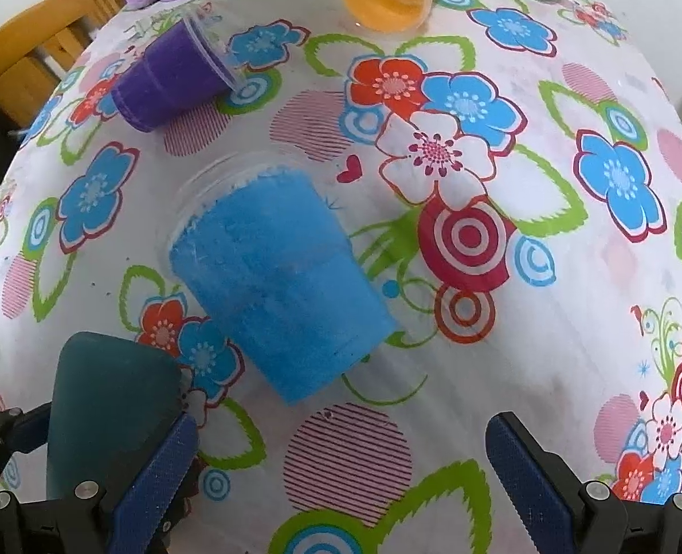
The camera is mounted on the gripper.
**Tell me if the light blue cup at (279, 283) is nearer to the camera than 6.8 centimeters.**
no

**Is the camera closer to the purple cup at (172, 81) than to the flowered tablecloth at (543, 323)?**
no

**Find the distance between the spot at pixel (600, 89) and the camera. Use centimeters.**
Its depth is about 20.2 centimeters.

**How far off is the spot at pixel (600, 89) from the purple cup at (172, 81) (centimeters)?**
Straight line: 31.9 centimeters.

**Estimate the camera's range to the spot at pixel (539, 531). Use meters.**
About 0.061 meters from the camera.

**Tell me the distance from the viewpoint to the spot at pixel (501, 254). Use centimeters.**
That's 16.4 centimeters.

